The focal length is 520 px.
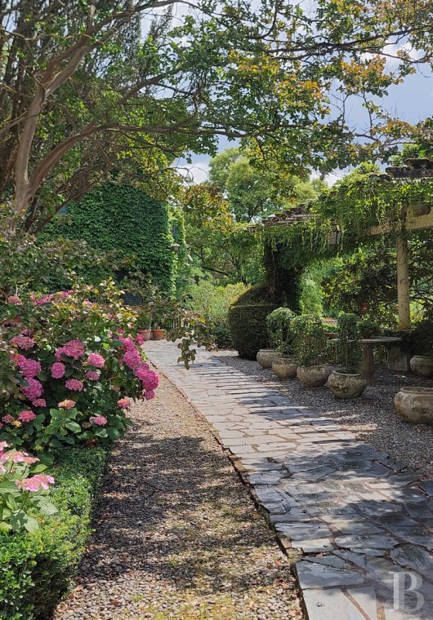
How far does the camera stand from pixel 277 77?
5.49m

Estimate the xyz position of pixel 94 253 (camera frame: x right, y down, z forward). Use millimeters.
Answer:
(-1046, -486, 4449)

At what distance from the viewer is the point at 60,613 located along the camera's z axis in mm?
2414

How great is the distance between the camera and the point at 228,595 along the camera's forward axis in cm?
251

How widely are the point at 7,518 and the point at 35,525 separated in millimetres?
152

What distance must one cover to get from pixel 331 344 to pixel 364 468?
465cm

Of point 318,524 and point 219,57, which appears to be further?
point 219,57

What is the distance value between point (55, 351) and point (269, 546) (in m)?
2.09

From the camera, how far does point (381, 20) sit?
575 centimetres

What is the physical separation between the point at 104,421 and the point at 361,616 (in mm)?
2251

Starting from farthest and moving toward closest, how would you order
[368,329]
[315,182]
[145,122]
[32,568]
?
[315,182], [368,329], [145,122], [32,568]

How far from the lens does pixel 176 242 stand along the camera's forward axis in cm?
1978

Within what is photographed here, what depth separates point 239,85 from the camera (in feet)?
17.7

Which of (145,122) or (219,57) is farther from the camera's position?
(145,122)

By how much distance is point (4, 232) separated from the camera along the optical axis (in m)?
3.74

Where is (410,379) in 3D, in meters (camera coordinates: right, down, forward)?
(3.34, 1.20, 8.93)

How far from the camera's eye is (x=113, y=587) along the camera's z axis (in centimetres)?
260

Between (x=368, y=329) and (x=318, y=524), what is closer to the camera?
(x=318, y=524)

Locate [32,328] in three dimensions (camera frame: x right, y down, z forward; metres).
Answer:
(-1.30, 0.13, 3.66)

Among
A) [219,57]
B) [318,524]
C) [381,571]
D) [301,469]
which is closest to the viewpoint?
[381,571]

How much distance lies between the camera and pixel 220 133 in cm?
579

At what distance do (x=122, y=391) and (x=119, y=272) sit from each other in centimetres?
1392

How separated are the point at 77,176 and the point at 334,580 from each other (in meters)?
7.61
